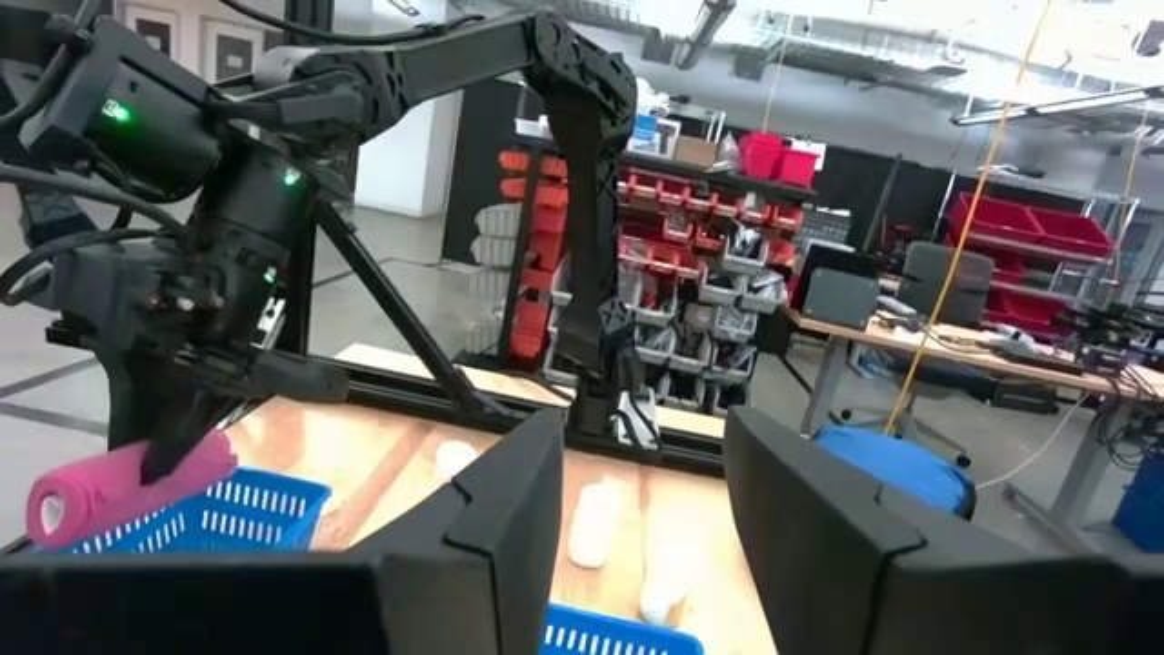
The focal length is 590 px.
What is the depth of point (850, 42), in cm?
423.0
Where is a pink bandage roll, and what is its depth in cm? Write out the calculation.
Location: (91, 497)
Edges: (115, 450), (139, 515)
Apparent size = √((139 - 115)² + (515 - 450)²) = 69 px
Actual size ≈ 3.9 cm
Depth = focal length × actual size / apparent size = 590 × 3.9 / 69 = 33.3 cm
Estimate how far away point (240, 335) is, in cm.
34.1
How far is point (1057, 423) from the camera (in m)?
3.525
